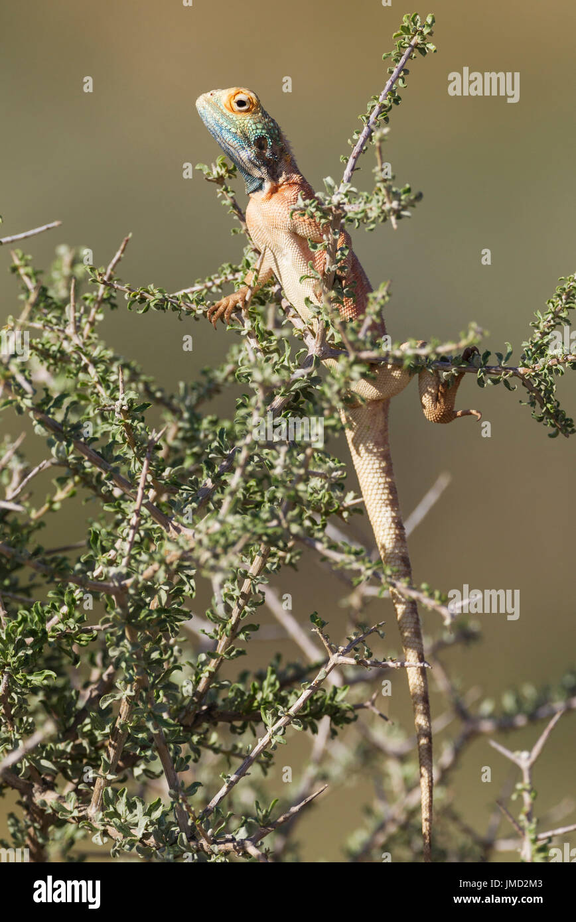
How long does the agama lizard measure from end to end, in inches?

8.3

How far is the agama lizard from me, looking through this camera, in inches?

12.5

